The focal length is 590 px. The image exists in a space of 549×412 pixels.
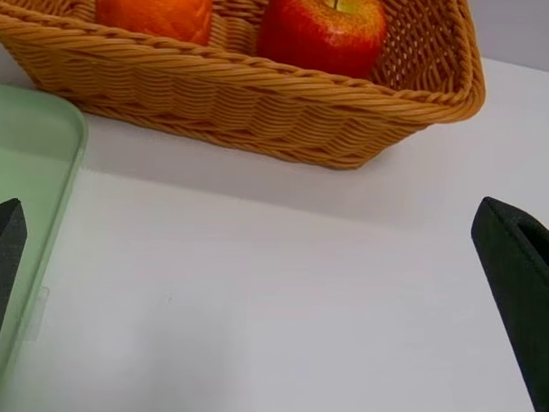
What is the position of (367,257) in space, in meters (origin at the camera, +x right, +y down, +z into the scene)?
(0.054, 0.031, 0.358)

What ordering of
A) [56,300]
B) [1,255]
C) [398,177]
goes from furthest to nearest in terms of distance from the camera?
[398,177]
[56,300]
[1,255]

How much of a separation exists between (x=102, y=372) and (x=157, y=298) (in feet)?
0.16

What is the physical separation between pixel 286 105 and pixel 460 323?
158 mm

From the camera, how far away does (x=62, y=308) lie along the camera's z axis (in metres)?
0.29

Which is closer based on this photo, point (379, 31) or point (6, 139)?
point (6, 139)

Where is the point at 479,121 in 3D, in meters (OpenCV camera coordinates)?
(0.152, -0.062, 0.469)

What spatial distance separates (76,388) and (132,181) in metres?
0.13

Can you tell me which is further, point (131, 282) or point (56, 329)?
point (131, 282)

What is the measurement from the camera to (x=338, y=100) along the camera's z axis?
1.015 feet

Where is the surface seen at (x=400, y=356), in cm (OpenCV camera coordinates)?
(6.6, 8.1, 32.1)

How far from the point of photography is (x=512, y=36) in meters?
0.51

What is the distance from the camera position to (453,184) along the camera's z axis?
41.7 cm

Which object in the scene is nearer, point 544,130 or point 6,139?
point 6,139

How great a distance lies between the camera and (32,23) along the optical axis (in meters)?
0.28

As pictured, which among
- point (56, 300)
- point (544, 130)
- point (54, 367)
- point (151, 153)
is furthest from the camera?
point (544, 130)

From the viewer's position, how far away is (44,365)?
0.27 metres

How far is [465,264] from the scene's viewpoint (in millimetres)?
374

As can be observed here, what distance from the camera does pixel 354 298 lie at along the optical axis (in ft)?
1.10

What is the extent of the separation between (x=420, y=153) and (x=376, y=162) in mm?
37

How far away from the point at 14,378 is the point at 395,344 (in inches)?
7.80

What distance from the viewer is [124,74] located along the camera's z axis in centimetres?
32.2

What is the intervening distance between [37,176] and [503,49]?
0.39m
